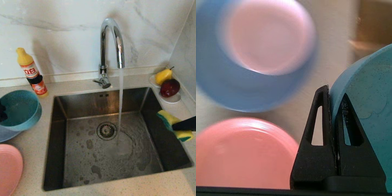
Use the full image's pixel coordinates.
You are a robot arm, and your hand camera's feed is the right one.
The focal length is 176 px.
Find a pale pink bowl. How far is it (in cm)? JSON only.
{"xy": [268, 38], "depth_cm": 29.0}
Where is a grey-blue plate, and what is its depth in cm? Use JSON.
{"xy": [216, 84], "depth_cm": 27.5}
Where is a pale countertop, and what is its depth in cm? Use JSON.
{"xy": [333, 49], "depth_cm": 30.4}
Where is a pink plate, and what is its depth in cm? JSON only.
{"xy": [238, 155], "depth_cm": 28.1}
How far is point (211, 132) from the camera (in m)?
0.26
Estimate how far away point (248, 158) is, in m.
0.28
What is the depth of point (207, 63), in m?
0.28
